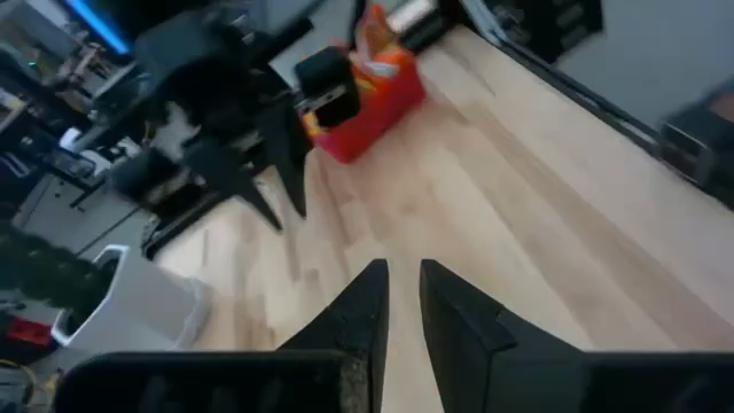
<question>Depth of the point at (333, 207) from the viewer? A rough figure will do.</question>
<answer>53 cm</answer>
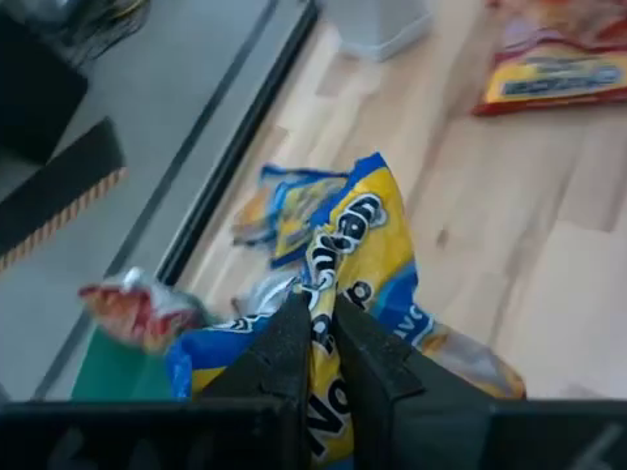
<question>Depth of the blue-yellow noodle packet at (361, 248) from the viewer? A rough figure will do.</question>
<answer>11 cm</answer>
